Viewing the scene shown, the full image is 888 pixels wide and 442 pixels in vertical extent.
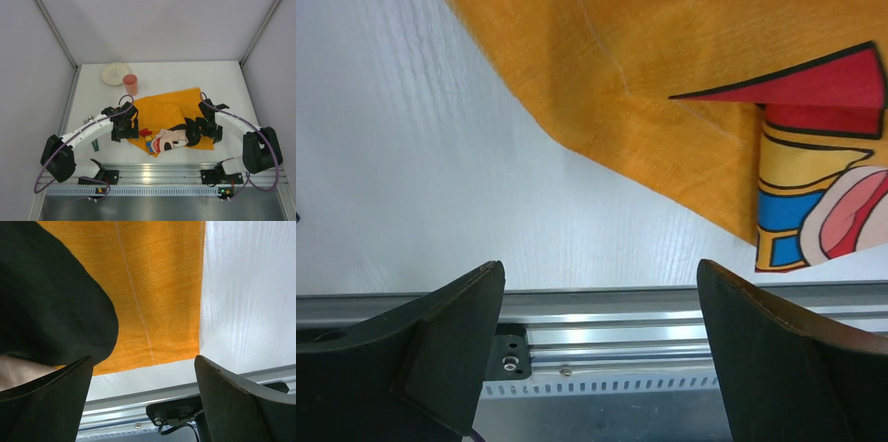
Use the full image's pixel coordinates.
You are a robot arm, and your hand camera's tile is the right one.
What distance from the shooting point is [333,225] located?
0.687ft

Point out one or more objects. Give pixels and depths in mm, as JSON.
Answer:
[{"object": "cloth", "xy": [666, 111], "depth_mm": 169}]

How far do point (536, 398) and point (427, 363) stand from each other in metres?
0.308

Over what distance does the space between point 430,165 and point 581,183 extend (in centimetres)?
7.9

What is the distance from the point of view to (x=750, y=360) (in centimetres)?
9.5

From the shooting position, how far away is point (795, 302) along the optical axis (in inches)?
10.93

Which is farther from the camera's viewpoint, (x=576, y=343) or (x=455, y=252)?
(x=576, y=343)

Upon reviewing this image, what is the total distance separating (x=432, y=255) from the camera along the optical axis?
22.9 centimetres

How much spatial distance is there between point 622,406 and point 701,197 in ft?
0.905

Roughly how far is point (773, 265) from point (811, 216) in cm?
4.0

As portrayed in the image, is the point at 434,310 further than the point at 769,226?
No

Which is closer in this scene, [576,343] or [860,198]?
[860,198]

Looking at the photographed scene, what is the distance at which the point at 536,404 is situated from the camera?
366 millimetres

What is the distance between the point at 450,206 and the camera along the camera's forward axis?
0.205 metres

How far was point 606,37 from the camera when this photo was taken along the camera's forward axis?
14.8cm

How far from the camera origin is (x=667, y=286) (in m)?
0.260

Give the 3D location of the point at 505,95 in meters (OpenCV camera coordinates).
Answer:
(-0.042, -0.058, 0.165)

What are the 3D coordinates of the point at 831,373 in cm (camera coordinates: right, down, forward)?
(4.0, 2.6, 6.1)
